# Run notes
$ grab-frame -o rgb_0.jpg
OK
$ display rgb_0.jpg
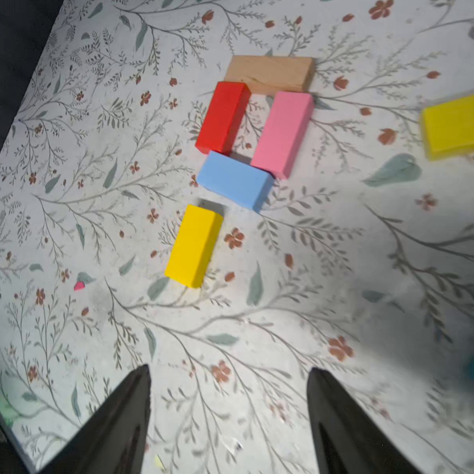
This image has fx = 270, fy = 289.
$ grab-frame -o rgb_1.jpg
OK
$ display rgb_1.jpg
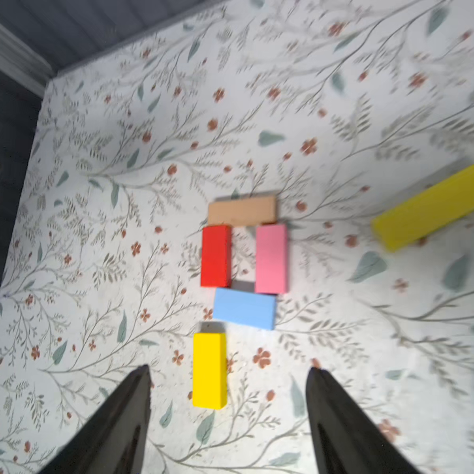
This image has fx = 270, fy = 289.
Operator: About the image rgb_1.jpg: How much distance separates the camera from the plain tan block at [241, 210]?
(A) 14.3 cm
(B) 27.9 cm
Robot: (B)
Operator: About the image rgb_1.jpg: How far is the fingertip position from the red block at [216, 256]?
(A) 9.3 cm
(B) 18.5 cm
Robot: (B)
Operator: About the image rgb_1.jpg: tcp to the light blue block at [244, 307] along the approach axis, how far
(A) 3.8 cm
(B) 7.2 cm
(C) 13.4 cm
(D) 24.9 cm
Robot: (C)
